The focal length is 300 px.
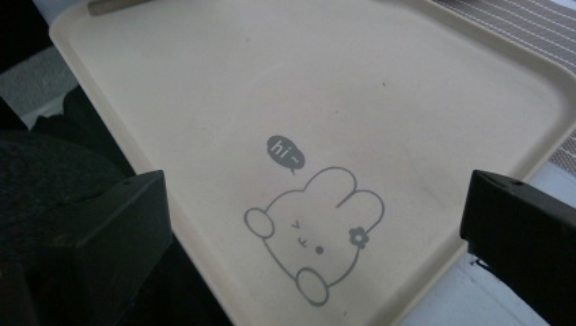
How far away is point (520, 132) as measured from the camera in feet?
0.634

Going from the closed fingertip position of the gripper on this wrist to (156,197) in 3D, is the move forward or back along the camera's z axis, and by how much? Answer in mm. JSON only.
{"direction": "back", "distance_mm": 29}

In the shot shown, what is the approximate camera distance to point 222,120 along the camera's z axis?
0.716 ft

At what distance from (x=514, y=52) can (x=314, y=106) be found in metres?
0.155

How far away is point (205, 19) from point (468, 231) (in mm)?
278

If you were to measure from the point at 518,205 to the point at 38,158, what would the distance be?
284 millimetres

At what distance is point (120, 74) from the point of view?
9.88 inches

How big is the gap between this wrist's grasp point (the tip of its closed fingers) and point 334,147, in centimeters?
9.2

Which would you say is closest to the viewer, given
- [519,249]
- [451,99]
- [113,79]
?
[519,249]

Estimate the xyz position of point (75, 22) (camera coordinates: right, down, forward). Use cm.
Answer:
(-20.9, -13.8, 28.9)

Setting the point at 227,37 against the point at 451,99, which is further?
the point at 227,37

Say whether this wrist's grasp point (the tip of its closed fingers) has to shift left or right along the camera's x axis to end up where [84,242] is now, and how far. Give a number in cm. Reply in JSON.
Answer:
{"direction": "left", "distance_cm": 4.6}

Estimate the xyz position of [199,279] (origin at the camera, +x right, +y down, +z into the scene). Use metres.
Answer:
(-0.052, 0.068, 0.172)

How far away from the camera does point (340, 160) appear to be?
0.194 metres

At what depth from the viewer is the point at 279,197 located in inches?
7.30

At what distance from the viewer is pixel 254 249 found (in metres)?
0.171

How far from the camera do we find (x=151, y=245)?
8.0cm

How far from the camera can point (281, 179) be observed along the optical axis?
0.191 meters

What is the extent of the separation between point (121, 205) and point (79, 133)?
29.1cm

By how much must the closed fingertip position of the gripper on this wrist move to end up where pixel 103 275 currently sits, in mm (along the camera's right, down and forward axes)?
(-46, 16, -53)

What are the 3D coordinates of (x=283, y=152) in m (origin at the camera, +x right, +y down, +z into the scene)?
(-0.003, -0.007, 0.201)

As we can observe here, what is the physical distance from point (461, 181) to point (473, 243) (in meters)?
0.107

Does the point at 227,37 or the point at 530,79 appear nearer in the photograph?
the point at 530,79

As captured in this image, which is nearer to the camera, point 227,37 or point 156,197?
point 156,197

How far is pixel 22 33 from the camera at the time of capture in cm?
108.8

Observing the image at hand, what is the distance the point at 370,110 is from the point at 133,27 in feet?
0.775

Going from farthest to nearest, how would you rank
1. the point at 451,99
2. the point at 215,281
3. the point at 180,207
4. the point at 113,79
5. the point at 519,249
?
the point at 113,79
the point at 451,99
the point at 180,207
the point at 215,281
the point at 519,249
